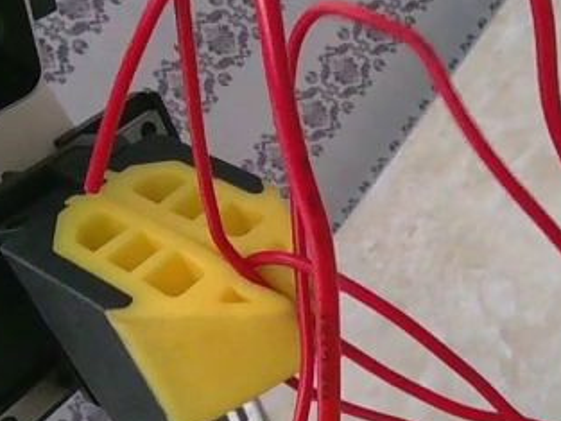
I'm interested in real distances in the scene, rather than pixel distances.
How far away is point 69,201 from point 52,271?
0.077ft

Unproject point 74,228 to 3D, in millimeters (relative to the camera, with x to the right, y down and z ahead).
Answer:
(-46, 4, 160)

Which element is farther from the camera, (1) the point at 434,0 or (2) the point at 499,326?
(1) the point at 434,0

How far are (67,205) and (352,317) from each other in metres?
0.504

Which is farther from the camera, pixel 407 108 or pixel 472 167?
pixel 407 108

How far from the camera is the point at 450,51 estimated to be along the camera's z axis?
32.39 inches

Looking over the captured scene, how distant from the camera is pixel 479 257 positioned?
0.553 m

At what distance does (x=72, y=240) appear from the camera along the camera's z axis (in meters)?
0.157

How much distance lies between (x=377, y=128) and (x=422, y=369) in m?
0.359

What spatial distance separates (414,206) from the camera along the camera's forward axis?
2.176 feet

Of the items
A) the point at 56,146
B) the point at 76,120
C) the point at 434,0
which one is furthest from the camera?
the point at 434,0

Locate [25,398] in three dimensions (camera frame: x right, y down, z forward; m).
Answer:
(-0.067, 0.050, 0.189)

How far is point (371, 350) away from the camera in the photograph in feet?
1.961

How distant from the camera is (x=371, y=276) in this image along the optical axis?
0.655 metres

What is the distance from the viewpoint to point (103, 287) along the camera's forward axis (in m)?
0.146

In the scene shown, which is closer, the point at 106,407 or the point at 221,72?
the point at 106,407

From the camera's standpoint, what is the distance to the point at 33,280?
0.513ft

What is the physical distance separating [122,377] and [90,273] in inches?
0.97

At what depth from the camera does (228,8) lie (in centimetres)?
73.0

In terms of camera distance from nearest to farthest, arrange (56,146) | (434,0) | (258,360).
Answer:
(258,360) → (56,146) → (434,0)

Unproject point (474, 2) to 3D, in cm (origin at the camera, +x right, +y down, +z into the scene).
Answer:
(22.6, -24.2, 81.4)

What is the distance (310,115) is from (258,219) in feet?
2.092

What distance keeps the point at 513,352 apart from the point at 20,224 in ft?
1.281
